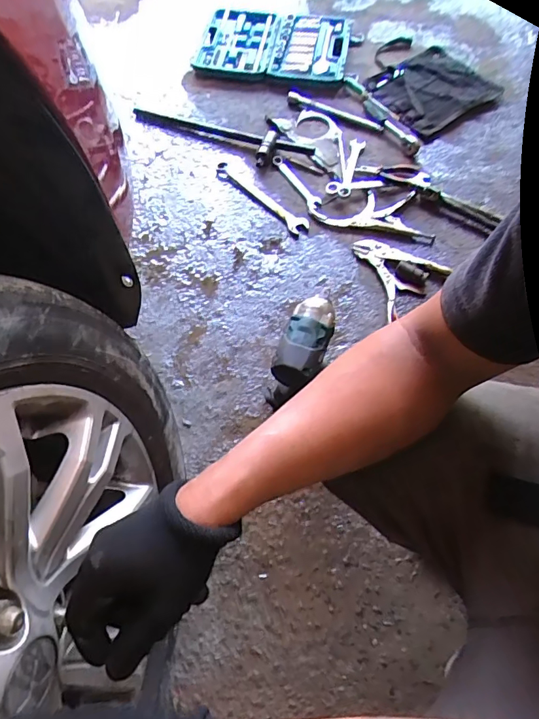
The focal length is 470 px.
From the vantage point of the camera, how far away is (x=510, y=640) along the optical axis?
352mm

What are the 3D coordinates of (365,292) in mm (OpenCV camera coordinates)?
(183, -127, 899)

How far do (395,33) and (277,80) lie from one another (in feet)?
1.162

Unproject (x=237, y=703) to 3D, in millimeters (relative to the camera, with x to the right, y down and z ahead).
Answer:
(-40, 428, 584)

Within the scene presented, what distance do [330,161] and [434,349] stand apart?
2.594ft

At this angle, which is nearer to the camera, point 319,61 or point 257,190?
point 257,190

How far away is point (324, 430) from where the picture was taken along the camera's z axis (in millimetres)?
355

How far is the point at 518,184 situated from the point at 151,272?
0.803 meters

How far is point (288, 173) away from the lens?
3.355 feet

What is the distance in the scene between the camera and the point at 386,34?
1196 mm

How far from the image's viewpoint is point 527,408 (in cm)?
42.9

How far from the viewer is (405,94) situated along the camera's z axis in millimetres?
1099

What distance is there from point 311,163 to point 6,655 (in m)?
0.987

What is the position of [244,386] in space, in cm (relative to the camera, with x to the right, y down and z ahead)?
(-4.3, 4.8, 81.7)

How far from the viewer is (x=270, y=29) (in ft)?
3.811

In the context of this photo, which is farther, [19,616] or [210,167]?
[210,167]

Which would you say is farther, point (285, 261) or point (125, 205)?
point (285, 261)

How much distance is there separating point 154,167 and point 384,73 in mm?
601

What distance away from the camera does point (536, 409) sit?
0.428 meters

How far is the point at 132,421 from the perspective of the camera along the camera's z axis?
45.2 cm

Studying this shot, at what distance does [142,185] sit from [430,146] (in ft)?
2.098

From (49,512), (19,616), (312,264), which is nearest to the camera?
(19,616)

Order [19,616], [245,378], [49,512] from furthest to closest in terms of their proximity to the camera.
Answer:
[245,378]
[49,512]
[19,616]
